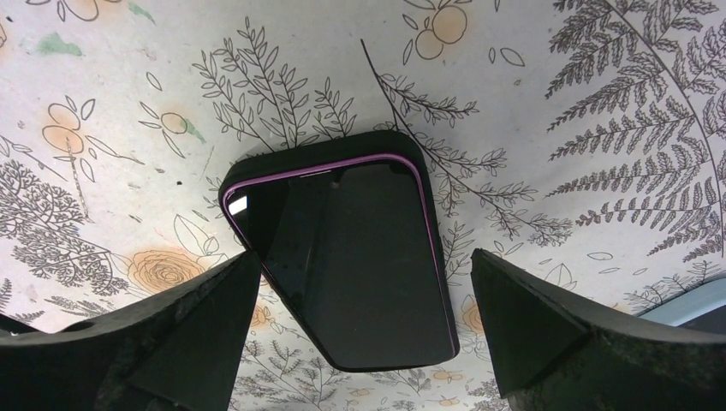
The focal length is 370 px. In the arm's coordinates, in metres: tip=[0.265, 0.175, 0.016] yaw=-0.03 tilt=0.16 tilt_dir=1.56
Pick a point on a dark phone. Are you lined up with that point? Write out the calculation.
Dark phone: at (351, 265)
Where the gripper would land: (364, 253)
Offset right in the image: about -0.006 m
Offset up in the image: about -0.008 m
Image right, in the arm's axes = (cos(yaw), sin(yaw)) = (cos(-0.03), sin(-0.03)) = (1.000, -0.030)
Image up, in the arm's axes = (-sin(yaw), cos(yaw)) = (0.030, 1.000)
Move = offset right * image right + offset up * image up = -0.006 * (1.000, -0.030) + (-0.008) * (0.030, 1.000) = (-0.006, -0.008) m
New position = tip + move = (0.265, 0.175) + (-0.006, -0.008) = (0.259, 0.167) m
Length of the move = sqrt((-0.006)^2 + (-0.008)^2) = 0.010 m
Lined up (within 0.02 m)? 0.010 < 0.02, so yes
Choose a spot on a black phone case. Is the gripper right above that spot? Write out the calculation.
Black phone case: at (257, 171)
Where the gripper would land: (364, 253)
Offset right in the image: about -0.036 m
Offset up in the image: about 0.038 m
Image right, in the arm's axes = (cos(yaw), sin(yaw)) = (cos(-0.03), sin(-0.03)) = (1.000, -0.030)
Image up, in the arm's axes = (-sin(yaw), cos(yaw)) = (0.030, 1.000)
Move = offset right * image right + offset up * image up = -0.036 * (1.000, -0.030) + 0.038 * (0.030, 1.000) = (-0.035, 0.039) m
New position = tip + move = (0.265, 0.175) + (-0.035, 0.039) = (0.230, 0.214) m
Length of the move = sqrt((-0.035)^2 + 0.039^2) = 0.052 m
Lined up (within 0.02 m)? 0.052 >= 0.02, so no
